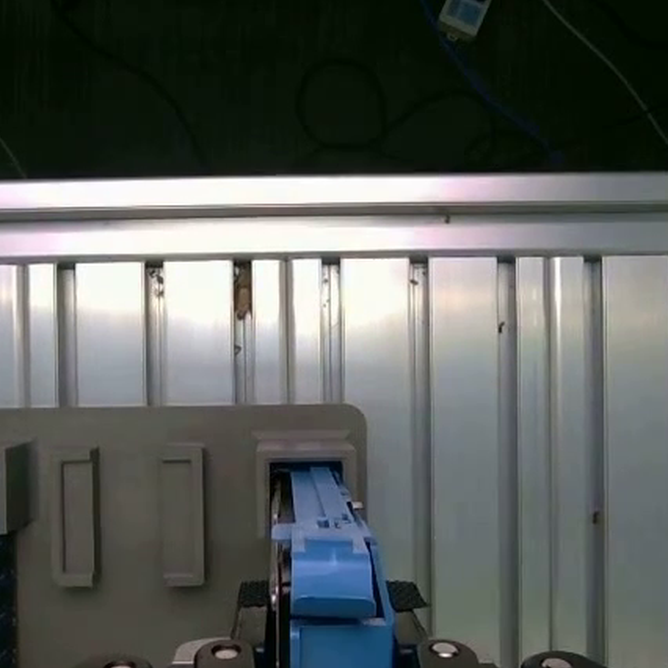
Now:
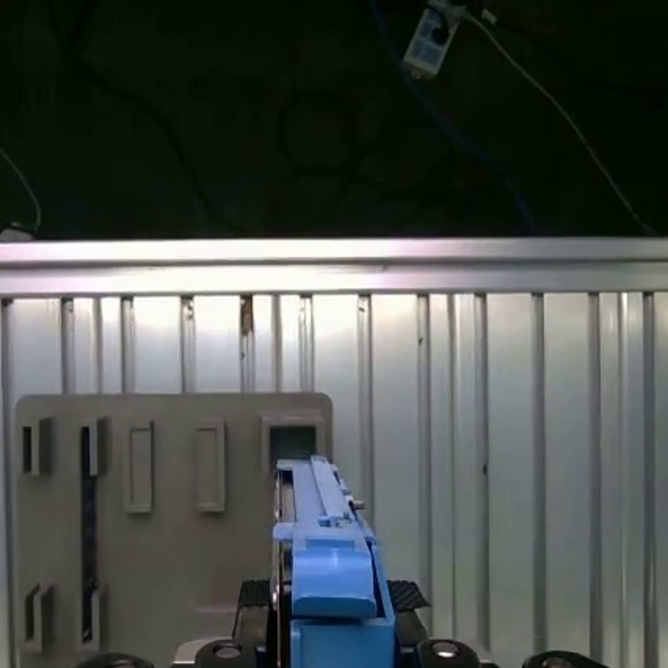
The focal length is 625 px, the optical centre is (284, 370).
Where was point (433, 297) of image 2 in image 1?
[522, 261]
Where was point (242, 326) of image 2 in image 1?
[236, 307]
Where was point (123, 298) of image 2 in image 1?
[60, 265]
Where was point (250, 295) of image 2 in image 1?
[247, 260]
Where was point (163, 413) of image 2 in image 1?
[112, 436]
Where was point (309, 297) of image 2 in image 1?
[336, 262]
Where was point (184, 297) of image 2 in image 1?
[150, 263]
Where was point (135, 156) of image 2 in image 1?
[137, 132]
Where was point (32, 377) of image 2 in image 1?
out of view
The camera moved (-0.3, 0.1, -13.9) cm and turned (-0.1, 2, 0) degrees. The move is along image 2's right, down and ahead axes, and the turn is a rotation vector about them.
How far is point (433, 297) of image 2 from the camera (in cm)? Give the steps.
Match in image 1: (522, 261)
Lens distortion: small
With the camera's turn undone = (522, 261) rotated by (0.1, -2, 0) degrees = (497, 261)
Disparity in x = 497 - 433 = 64 px
Pixels from centre = 497 - 284 = 213 px
Depth = (focal length · move right - pixels from centre · move ahead) / disparity = (625 · (-0.3) - 213 · (-13.9)) / 64 = (-187.5 - (-2960.7)) / 64 = 2773.2 / 64 = 43.3 cm
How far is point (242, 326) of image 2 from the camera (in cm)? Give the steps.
Match in image 1: (236, 307)
Lens distortion: small
With the camera's turn undone = (236, 307) rotated by (0.1, -2, 0) degrees = (214, 306)
Disparity in x = 214 - 242 = -28 px
Pixels from centre = 214 - 284 = -70 px
Depth = (focal length · move right - pixels from centre · move ahead) / disparity = (625 · (-0.3) - (-70) · (-13.9)) / (-28) = (-187.5 - 973) / (-28) = -1160.5 / (-28) = 41.4 cm
